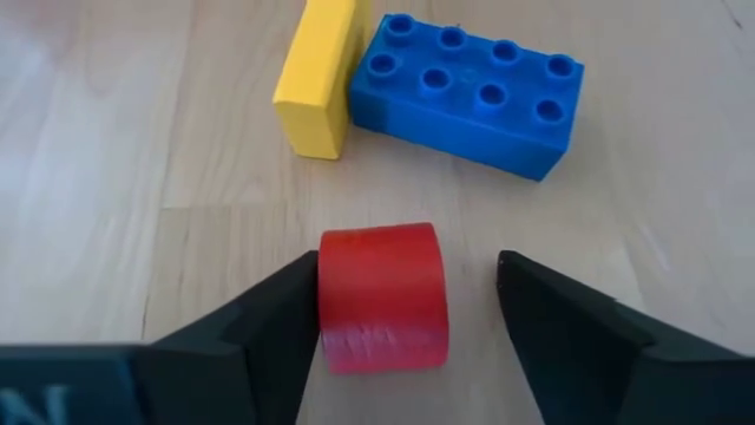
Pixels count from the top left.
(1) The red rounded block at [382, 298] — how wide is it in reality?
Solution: Maybe 30 mm.
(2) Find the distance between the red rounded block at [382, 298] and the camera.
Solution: 87 mm or so.
